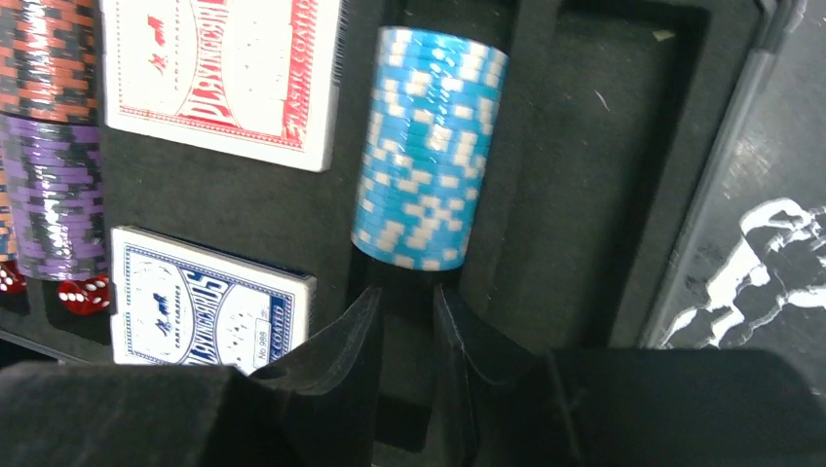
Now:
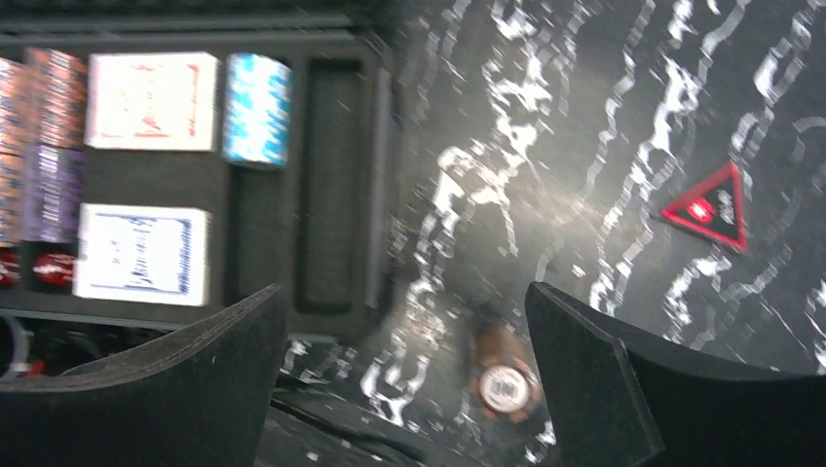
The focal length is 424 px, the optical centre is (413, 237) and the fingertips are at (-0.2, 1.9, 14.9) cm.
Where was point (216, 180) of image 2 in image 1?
[331, 225]
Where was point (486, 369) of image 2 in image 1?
out of view
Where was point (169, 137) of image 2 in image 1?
[247, 133]
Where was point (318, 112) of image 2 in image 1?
[545, 114]
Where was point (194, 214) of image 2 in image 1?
[294, 287]
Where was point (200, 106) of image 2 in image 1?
[309, 81]
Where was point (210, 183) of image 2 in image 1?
[320, 228]
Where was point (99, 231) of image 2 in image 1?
[135, 275]
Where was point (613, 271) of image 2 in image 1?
out of view
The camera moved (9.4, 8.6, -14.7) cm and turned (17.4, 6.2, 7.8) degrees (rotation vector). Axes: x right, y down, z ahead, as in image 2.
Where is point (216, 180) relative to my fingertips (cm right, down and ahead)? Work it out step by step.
Same point in image 1: (331, 225)
Lens distortion: small
Without the rotation = (331, 225) rotated by (-17.4, -6.2, -7.8) degrees = (286, 374)
Disparity in y = 374 - 180 = 194 px
Pixels from centre = 374 - 237 = 137 px
Depth = (focal length × move down - pixels from centre × move ahead) / disparity = (424 × 8.6 - 137 × (-14.7)) / 194 = (3646.4 - (-2013.9)) / 194 = 5660.3 / 194 = 29.2 cm
Right of the camera ≈ -13.7 cm
Down from the camera ≈ -4.0 cm
From the fingertips = (right, down, depth) - fingertips = (-13.7, -4.0, 29.2) - (-0.2, 1.9, 14.9) = (-13.5, -5.9, 14.3) cm
Between the fingers? no
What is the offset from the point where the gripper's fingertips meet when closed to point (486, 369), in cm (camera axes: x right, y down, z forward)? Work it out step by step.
Same point in image 1: out of view, so can't triangulate
Depth by eye ≈ 25.2 cm
Right of the camera = (x - centre x) × depth / focal length = (486 - 413) × 25.2 / 424 = 4.3 cm
Down from the camera = (y - centre y) × depth / focal length = (369 - 237) × 25.2 / 424 = 7.8 cm
From the fingertips = (right, down, depth) - fingertips = (4.3, 7.8, 25.2) - (-0.2, 1.9, 14.9) = (4.5, 5.9, 10.3) cm
Between the fingers? no
